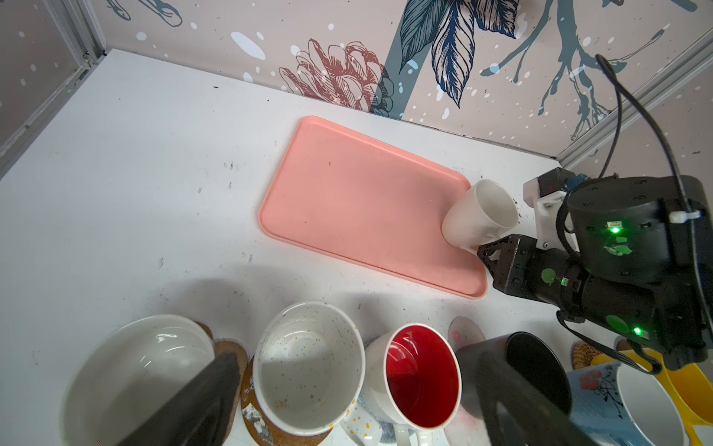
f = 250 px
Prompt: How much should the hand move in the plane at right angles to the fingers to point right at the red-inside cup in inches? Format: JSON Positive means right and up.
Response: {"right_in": 3.3, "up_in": -7.8}

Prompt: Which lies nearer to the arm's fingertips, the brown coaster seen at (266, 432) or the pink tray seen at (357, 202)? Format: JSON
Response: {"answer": "brown coaster"}

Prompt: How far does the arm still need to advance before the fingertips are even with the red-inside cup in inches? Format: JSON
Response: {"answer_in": 5.3}

